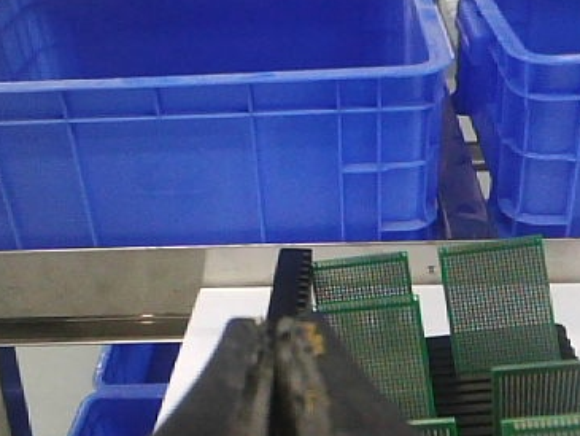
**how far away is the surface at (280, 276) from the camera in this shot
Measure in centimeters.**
45.8

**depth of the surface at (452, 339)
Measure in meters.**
0.468

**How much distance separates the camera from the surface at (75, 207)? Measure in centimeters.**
62.0

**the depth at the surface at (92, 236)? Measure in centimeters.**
63.2

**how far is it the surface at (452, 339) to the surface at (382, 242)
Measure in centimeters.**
16.3

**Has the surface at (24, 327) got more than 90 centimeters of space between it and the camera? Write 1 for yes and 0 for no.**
0

